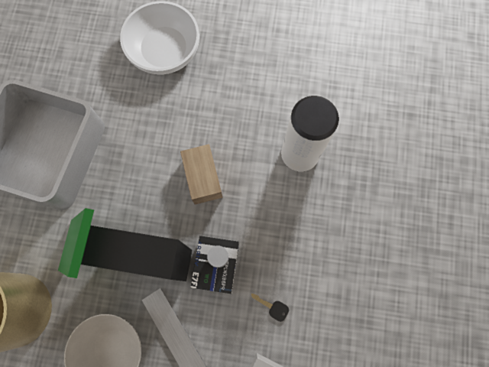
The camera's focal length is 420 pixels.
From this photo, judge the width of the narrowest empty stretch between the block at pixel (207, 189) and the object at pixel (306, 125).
9.2 cm.

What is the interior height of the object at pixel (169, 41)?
2.9 cm.

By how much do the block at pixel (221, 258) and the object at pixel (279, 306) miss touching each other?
2.5 cm.

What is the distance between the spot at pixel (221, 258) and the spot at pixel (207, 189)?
9.0 cm.

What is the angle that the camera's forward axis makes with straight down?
14°.

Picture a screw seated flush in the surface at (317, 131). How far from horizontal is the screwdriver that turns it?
90°.

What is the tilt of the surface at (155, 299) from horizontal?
0°.

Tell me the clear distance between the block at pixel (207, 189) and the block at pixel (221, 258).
4.6 cm.

